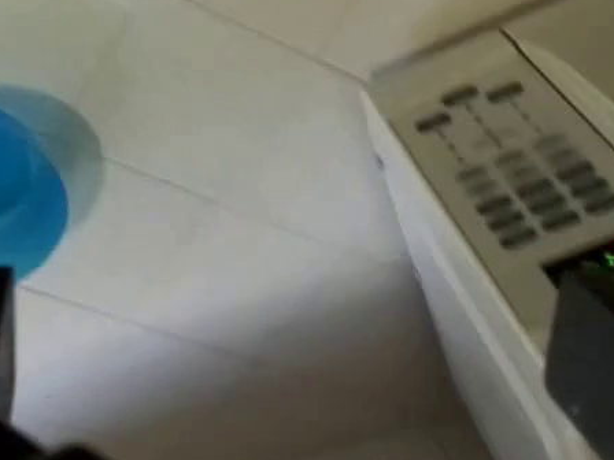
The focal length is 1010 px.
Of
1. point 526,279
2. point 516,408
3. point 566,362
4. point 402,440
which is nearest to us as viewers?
point 566,362

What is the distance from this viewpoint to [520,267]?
0.447m

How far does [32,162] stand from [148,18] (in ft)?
0.345

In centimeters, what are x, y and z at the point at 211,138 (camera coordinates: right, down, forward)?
(-5.6, -5.4, 59.5)

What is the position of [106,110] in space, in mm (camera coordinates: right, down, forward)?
(-113, -68, 561)

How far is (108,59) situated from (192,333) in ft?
0.735

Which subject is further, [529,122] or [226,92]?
[226,92]

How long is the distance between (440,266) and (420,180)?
0.053 m

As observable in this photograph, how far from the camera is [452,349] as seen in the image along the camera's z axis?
0.679 m

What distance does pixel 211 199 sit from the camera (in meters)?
0.622

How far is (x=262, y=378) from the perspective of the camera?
0.738m

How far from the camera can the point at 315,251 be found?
0.673 m

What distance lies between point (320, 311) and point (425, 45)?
20.6cm

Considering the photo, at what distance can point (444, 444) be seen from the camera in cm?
80.0

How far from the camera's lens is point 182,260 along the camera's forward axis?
64.7 centimetres

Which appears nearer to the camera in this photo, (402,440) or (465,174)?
(465,174)

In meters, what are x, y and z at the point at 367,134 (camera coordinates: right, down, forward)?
(0.035, -0.058, 0.625)

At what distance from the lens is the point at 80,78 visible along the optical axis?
1.785 ft

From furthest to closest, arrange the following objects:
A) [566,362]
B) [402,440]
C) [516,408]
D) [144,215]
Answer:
1. [402,440]
2. [144,215]
3. [516,408]
4. [566,362]

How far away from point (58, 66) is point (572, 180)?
0.864ft

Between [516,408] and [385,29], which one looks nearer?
[516,408]

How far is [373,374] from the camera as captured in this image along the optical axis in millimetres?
770

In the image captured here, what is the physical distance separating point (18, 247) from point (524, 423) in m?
0.277
